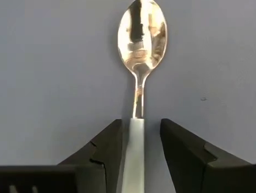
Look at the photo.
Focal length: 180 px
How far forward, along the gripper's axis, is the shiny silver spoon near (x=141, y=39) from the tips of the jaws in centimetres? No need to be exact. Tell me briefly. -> Around 2 cm forward.
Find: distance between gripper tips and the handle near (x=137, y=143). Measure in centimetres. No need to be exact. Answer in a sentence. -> The fingertips are 1 cm from the handle near (x=137, y=143).
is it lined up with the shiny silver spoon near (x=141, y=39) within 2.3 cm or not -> no
